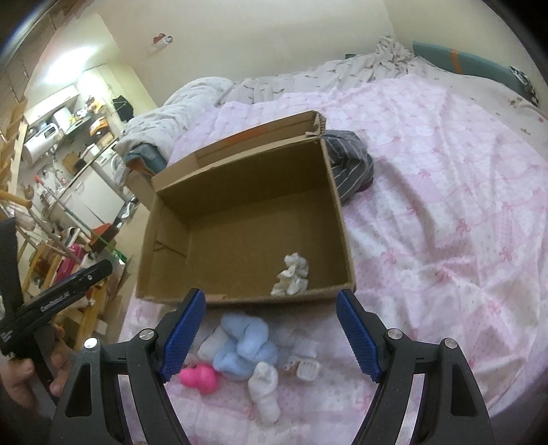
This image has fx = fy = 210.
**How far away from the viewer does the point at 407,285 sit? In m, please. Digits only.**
0.216

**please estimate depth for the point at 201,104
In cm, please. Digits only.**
82.3

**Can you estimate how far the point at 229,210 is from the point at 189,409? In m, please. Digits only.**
0.337

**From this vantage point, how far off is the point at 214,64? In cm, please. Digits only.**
120.1

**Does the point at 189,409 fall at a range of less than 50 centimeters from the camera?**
yes

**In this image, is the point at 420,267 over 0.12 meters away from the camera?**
yes

